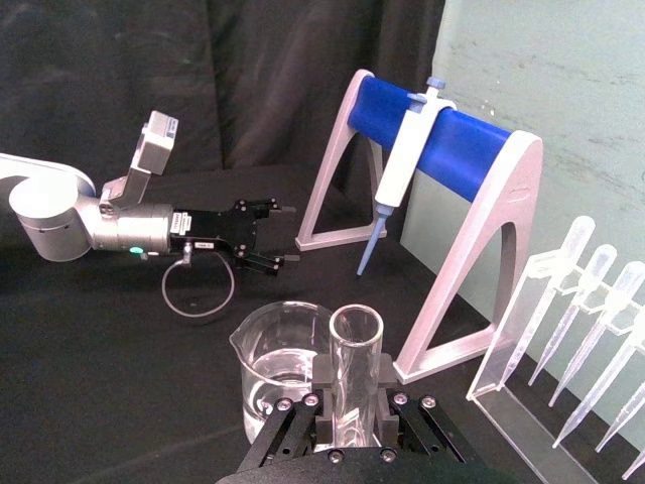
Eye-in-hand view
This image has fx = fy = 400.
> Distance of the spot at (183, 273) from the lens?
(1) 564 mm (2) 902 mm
(1)
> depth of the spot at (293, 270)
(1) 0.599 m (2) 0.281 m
(1)
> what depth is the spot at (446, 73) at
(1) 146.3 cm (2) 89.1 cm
(2)
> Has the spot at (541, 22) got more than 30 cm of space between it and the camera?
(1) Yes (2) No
(1)
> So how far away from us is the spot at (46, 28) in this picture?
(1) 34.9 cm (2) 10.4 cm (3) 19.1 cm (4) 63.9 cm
(4)
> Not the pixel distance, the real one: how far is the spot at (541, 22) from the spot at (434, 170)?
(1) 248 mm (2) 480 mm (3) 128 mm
(2)
